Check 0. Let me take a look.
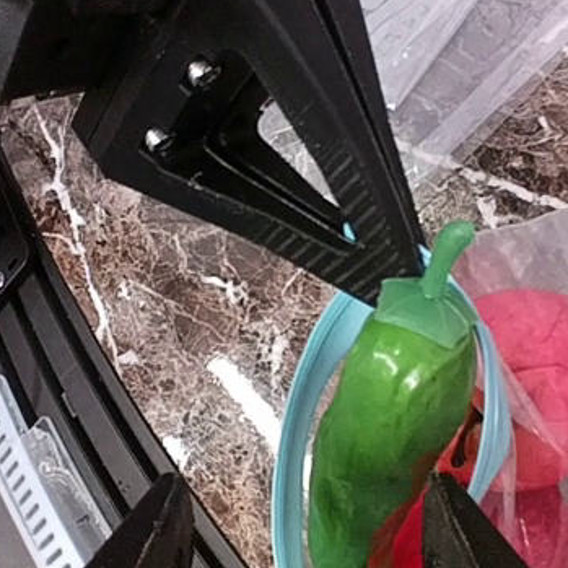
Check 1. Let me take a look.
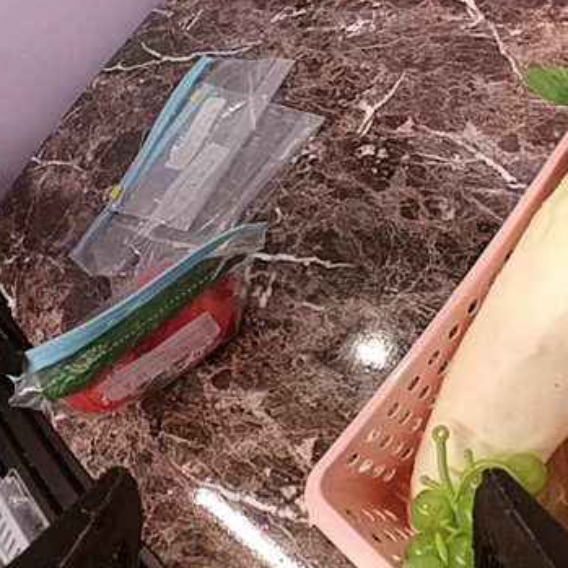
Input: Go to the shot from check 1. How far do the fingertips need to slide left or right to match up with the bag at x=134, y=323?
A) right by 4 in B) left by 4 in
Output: B)
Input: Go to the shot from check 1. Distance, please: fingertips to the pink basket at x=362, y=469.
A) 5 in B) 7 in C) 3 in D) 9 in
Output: B)
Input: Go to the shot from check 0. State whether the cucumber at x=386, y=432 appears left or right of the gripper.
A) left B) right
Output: B)
